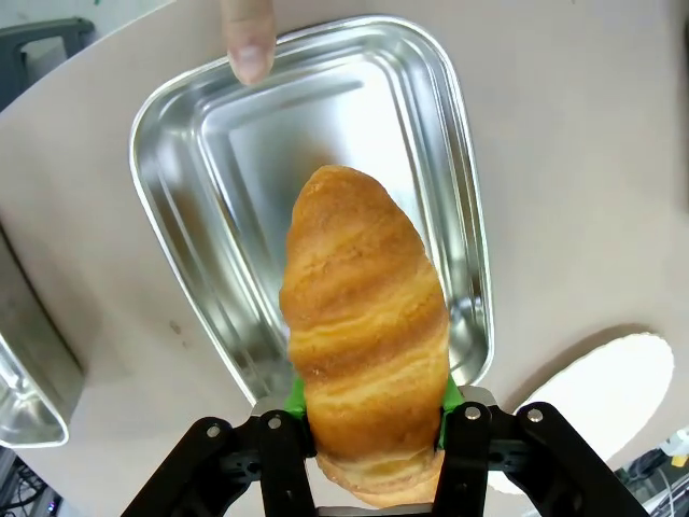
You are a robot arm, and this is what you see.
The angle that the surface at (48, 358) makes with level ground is 81°.
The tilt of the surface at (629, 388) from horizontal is 4°.
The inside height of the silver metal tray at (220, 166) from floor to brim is 5.3cm.
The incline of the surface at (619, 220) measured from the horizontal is 0°.
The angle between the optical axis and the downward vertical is 26°.
